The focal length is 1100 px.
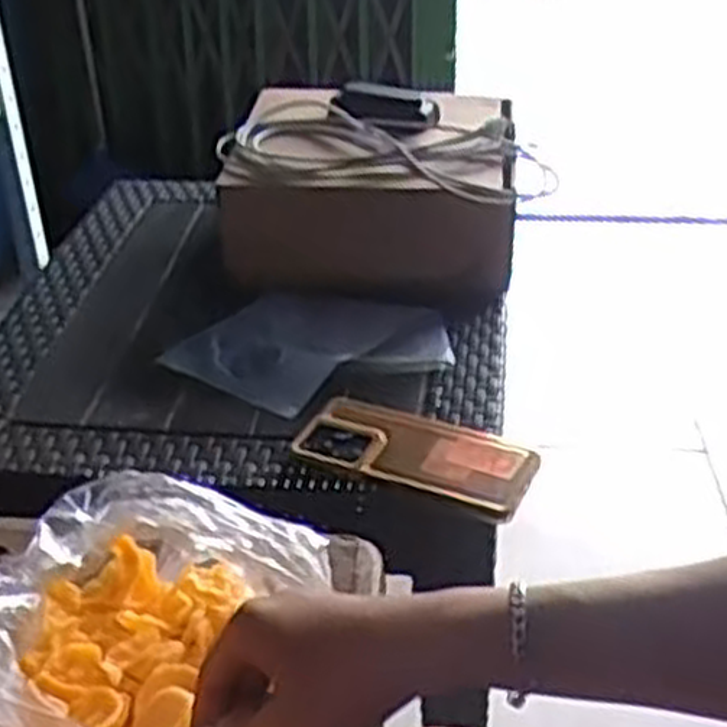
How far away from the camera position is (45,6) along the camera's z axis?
1831 mm

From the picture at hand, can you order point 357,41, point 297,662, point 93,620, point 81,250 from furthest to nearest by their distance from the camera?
point 357,41, point 81,250, point 93,620, point 297,662

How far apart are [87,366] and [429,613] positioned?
56.1 cm

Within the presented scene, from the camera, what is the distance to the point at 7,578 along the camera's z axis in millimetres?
534

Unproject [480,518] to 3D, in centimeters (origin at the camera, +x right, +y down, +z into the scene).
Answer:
(8.2, 10.9, 76.8)

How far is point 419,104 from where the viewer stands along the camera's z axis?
1.074 meters

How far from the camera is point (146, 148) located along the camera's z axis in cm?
201.1

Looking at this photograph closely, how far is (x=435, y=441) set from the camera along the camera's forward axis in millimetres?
800

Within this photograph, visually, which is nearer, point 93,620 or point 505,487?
point 93,620

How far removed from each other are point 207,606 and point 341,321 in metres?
0.365

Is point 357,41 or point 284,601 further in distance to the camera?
point 357,41

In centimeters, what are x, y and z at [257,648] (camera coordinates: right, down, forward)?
(-4.5, 12.1, 46.4)

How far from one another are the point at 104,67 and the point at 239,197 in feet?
3.379

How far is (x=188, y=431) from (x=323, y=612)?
0.385 metres

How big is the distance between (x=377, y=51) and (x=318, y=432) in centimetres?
133.5

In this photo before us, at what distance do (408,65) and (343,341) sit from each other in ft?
3.997

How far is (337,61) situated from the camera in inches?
77.00

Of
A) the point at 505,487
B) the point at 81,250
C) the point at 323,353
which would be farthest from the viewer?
the point at 81,250

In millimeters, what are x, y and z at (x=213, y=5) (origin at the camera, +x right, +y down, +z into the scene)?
(-245, -586, 1863)

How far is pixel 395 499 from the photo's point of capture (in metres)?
0.776

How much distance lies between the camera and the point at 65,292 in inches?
40.01

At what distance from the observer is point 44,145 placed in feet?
6.482

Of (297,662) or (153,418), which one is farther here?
(153,418)
